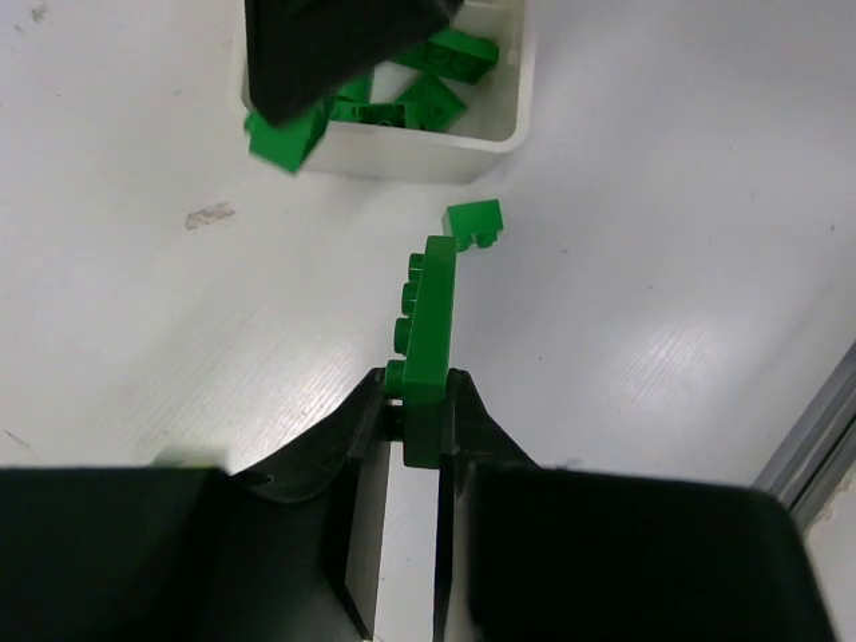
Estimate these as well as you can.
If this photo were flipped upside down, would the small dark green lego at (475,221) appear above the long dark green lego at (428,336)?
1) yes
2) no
2
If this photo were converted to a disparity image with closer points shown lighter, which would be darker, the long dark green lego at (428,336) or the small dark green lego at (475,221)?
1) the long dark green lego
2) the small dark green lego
2
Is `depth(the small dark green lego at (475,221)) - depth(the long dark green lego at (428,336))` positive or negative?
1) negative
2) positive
2
